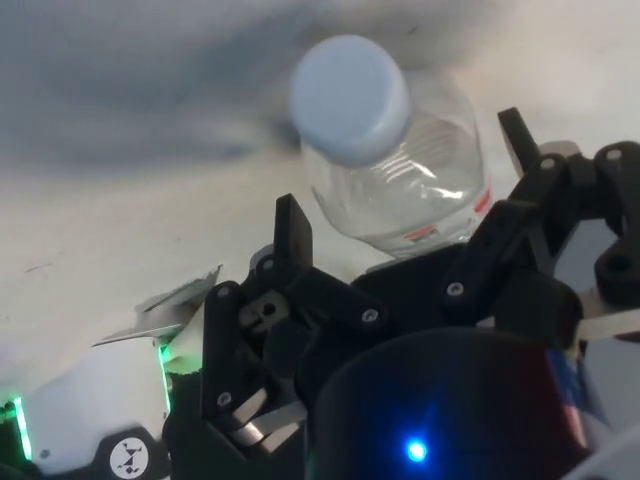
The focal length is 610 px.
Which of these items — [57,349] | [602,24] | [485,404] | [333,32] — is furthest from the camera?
[57,349]

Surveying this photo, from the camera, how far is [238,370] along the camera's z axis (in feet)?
0.508

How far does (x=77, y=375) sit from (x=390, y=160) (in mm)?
475

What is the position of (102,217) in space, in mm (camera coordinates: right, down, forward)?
(-104, -16, 291)

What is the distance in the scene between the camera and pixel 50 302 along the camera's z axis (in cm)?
43.2

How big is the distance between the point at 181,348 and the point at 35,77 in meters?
0.525

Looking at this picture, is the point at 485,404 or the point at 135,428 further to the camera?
the point at 135,428

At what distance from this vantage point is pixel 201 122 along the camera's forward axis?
0.222 metres

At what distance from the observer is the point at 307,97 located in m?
0.165

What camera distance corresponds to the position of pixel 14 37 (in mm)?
147

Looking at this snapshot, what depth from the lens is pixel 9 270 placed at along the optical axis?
33.0 cm

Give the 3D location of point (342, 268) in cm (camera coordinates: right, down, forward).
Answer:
(2.1, 1.8, 62.3)

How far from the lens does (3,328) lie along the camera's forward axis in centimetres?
46.5

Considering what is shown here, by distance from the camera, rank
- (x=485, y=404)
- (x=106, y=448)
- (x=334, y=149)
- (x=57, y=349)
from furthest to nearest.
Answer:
(x=106, y=448)
(x=57, y=349)
(x=334, y=149)
(x=485, y=404)

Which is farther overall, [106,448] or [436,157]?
[106,448]

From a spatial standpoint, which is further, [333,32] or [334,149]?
[333,32]

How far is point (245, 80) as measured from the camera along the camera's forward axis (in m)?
0.201

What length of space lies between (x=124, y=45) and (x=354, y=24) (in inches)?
2.71

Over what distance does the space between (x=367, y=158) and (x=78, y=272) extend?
26.2 centimetres

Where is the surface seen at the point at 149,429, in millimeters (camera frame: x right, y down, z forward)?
(-170, 176, 602)

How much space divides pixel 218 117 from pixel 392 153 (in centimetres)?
7.3

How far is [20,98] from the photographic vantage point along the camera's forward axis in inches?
6.84

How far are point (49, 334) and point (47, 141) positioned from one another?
344 mm
